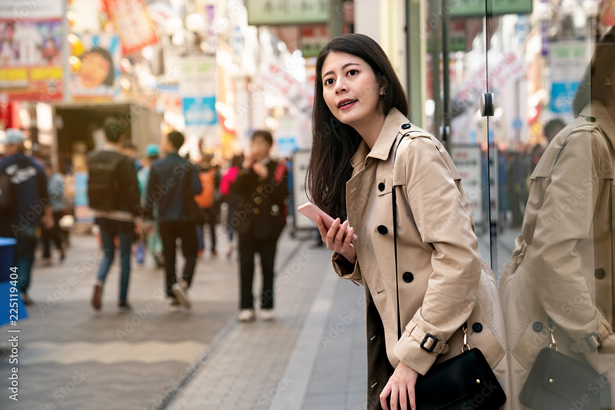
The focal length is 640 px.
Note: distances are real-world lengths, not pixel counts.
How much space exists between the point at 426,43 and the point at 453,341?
433cm

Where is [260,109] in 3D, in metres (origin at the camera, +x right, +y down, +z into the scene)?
(-4.11, -8.33, 55.59)

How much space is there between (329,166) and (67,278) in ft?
31.6

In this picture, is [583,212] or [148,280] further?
[148,280]

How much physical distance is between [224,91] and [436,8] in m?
43.8

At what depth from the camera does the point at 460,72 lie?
21.9ft

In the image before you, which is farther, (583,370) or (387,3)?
(387,3)

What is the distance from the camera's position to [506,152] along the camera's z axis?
14.2 ft

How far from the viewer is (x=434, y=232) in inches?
71.3

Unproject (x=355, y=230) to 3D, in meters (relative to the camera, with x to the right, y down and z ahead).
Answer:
(0.16, 0.08, 2.14)

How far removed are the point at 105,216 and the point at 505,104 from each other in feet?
17.4

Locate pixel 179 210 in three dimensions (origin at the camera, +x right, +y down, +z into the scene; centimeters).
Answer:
(-163, 7, 814)

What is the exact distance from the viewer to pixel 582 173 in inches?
75.7

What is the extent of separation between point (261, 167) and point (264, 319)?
1.79 metres

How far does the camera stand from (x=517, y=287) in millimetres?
2230

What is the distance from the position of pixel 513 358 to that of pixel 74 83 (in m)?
19.1

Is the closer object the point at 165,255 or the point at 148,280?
the point at 165,255

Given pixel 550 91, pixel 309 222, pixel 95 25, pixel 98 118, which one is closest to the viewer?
pixel 550 91

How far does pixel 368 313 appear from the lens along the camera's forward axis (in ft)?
7.41

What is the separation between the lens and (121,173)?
8.29 metres

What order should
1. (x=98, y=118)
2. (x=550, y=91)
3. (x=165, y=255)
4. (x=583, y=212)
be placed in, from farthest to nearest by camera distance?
(x=98, y=118) > (x=165, y=255) > (x=550, y=91) > (x=583, y=212)

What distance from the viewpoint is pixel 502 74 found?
14.6ft

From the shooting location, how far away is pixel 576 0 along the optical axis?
80.9 inches
